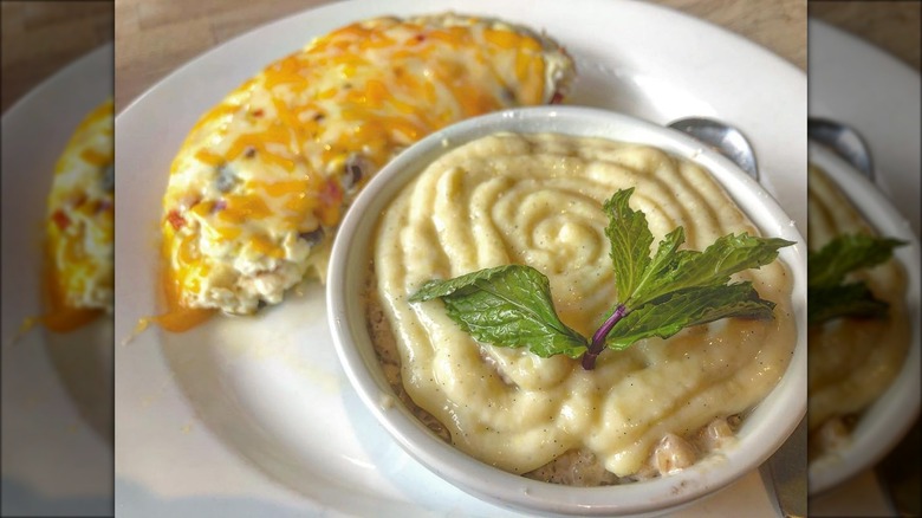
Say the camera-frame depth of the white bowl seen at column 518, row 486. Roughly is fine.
roughly 0.28 m
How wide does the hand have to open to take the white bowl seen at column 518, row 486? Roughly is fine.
roughly 0.12 m
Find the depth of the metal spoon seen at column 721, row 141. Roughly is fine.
roughly 0.35 m
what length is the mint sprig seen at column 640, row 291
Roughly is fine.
roughly 0.09 m
